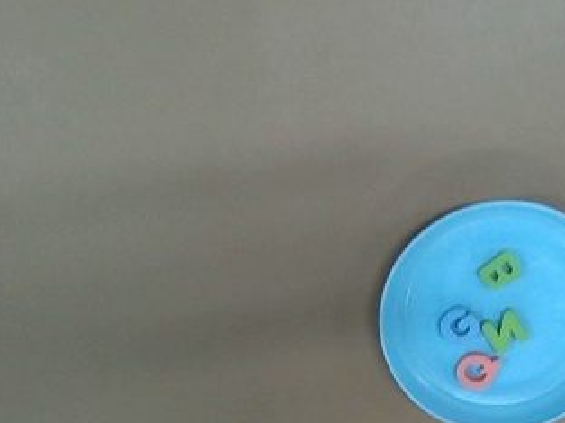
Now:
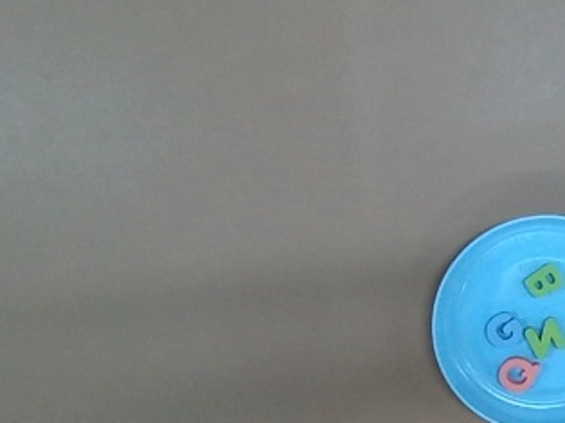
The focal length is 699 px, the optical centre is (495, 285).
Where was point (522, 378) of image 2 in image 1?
[482, 375]
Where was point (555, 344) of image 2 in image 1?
[515, 337]
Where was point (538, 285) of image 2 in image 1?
[494, 275]
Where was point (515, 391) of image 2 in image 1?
[475, 388]
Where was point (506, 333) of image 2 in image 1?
[461, 329]
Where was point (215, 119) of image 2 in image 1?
[104, 106]
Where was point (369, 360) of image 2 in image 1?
[313, 366]
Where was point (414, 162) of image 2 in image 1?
[346, 146]
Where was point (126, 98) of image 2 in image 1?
out of view
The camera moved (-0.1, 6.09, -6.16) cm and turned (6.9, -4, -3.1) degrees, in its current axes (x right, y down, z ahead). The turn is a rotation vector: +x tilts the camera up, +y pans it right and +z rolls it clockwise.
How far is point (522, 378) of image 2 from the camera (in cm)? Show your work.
In image 1: (482, 375)
Lens distortion: small
Corrected for the turn = (482, 375) rotated by (-6.9, 4, 3.1) degrees = (524, 463)
Disparity in y = 463 − 378 = 85 px
Pixels from centre = 463 − 285 = 178 px
Depth = (focal length × move down − pixels from centre × move ahead) / disparity = (699 × 6.09 − 178 × (-6.16)) / 85 = (4256.91 − (-1096.48)) / 85 = 5353.39 / 85 = 63.0 cm
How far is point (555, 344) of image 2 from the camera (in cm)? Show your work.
In image 1: (515, 337)
Lens distortion: small
Corrected for the turn = (515, 337) rotated by (-6.9, 4, 3.1) degrees = (560, 426)
Disparity in y = 426 − 344 = 82 px
Pixels from centre = 426 − 285 = 141 px
Depth = (focal length × move down − pixels from centre × move ahead) / disparity = (699 × 6.09 − 141 × (-6.16)) / 82 = (4256.91 − (-868.56)) / 82 = 5125.47 / 82 = 62.5 cm
